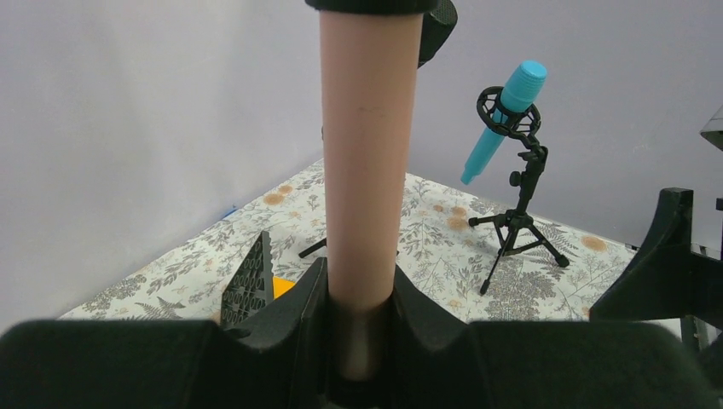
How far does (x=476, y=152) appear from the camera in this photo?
58.9cm

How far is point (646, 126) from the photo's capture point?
0.605 metres

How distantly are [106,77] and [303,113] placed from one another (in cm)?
38.3

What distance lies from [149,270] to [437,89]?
0.627 m

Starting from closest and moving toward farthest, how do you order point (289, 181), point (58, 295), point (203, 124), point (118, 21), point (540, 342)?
point (540, 342) → point (118, 21) → point (58, 295) → point (203, 124) → point (289, 181)

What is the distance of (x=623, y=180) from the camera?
0.662 m

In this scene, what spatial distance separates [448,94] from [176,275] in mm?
606

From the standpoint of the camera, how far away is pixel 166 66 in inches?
19.41

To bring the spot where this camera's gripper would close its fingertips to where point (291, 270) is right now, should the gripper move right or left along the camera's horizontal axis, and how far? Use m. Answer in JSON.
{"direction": "left", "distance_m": 0.110}

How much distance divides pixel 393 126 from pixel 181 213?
0.607 meters

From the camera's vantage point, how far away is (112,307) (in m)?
0.500

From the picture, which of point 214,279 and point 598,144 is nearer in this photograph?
point 214,279

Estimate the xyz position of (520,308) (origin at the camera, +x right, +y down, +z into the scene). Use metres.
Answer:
(0.225, 0.142, 0.522)

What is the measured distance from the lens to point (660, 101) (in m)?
0.580

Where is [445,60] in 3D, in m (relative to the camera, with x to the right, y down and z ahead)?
(0.163, -0.294, 0.726)

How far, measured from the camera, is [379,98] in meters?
0.069

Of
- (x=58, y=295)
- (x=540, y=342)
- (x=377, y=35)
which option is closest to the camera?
(x=540, y=342)

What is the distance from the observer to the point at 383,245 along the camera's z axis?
89mm

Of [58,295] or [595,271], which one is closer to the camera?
[58,295]

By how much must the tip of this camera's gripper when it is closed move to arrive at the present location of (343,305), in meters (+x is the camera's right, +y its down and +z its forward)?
(-0.003, 0.008, -0.049)

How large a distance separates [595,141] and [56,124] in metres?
0.806

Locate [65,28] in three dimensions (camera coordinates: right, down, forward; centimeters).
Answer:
(-31.9, -19.3, 38.8)

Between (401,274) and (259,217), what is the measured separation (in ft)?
1.965

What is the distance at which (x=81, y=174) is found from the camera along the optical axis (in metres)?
0.452

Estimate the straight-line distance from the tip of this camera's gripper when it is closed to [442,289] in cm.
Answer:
42.8

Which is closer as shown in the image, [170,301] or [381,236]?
[381,236]

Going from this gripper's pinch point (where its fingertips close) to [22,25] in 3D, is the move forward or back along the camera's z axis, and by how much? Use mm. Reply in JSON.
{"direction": "forward", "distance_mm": 212}
